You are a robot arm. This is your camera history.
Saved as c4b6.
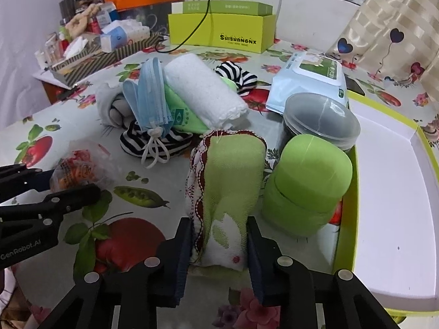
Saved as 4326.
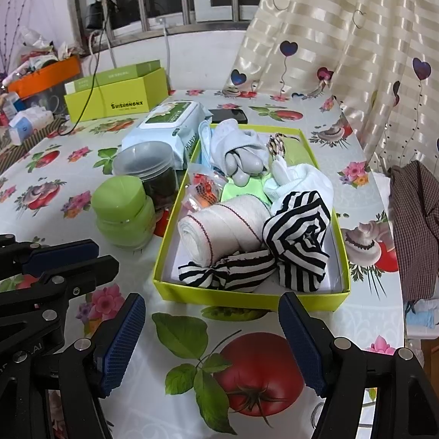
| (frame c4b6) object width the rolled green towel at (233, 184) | 47 mm |
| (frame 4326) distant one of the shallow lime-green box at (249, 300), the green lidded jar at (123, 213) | the green lidded jar |
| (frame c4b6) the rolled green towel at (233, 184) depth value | 129 mm |
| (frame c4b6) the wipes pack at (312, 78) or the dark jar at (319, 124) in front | the dark jar |
